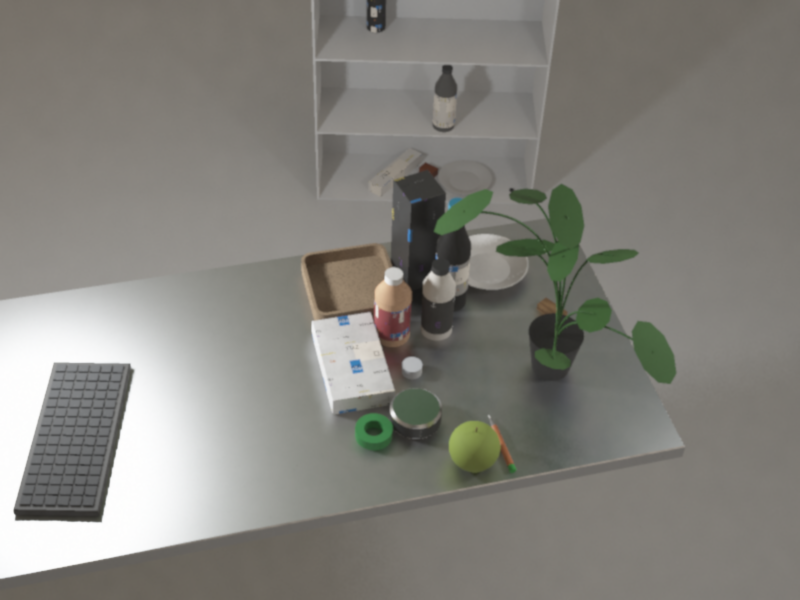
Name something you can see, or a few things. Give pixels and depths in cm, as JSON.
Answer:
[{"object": "bottle", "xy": [438, 301], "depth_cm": 201.2}, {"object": "box", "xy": [352, 363], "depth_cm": 199.1}]

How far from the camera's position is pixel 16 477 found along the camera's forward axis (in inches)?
73.00

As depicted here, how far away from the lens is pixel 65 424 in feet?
6.260

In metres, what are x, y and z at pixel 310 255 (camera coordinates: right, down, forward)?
(-0.164, -0.082, 2.182)

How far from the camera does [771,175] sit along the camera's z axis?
3.666 metres

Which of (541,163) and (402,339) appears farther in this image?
(541,163)

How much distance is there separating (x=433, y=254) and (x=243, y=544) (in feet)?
3.100

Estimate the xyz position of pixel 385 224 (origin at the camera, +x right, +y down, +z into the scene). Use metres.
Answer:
(-0.042, -0.219, 3.459)

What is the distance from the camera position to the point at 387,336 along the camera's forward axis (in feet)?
6.725

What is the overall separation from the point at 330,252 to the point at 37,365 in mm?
553

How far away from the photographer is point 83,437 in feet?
6.204

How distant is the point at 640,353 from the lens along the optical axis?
1.834 meters

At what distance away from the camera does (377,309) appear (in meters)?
2.021

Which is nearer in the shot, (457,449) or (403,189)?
(457,449)

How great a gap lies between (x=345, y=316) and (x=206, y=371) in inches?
10.07

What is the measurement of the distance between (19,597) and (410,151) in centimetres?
174.4

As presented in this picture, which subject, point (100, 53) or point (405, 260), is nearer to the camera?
point (405, 260)

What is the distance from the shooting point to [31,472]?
1.841 metres
